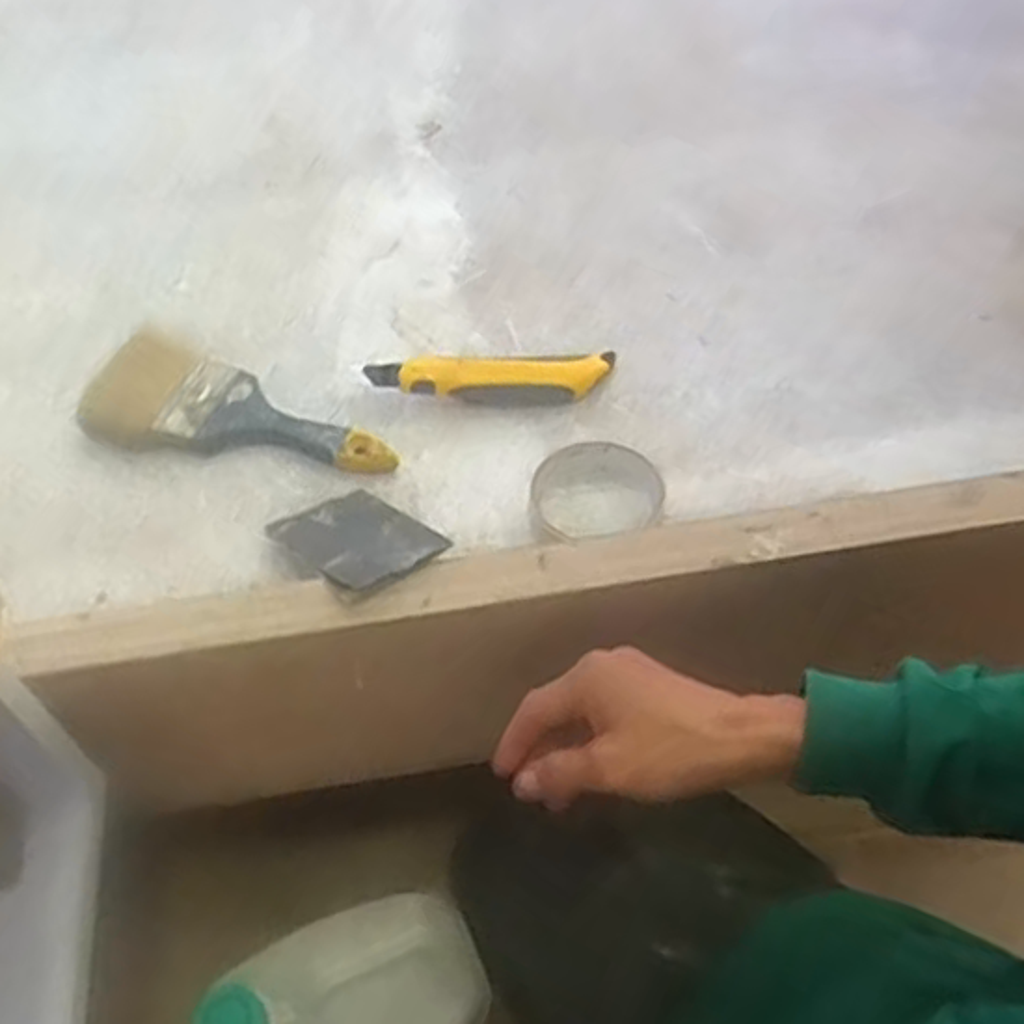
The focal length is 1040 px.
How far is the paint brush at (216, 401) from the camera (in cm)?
70.2
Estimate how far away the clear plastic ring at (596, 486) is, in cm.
65.1
